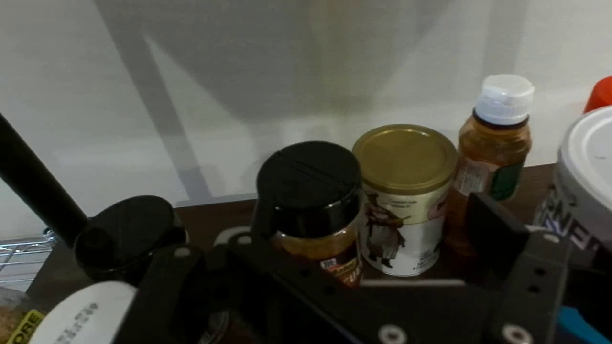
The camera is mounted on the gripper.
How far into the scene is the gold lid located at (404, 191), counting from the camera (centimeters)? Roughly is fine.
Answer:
22 cm.
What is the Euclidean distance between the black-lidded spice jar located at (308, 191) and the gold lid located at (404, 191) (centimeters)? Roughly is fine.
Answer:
7 cm.
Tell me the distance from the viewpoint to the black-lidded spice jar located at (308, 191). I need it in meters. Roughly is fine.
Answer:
0.17 m.
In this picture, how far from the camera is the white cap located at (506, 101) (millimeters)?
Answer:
207 mm.
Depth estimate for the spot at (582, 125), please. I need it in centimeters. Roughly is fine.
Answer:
18 cm.
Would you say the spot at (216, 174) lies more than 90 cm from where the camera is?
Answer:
No.
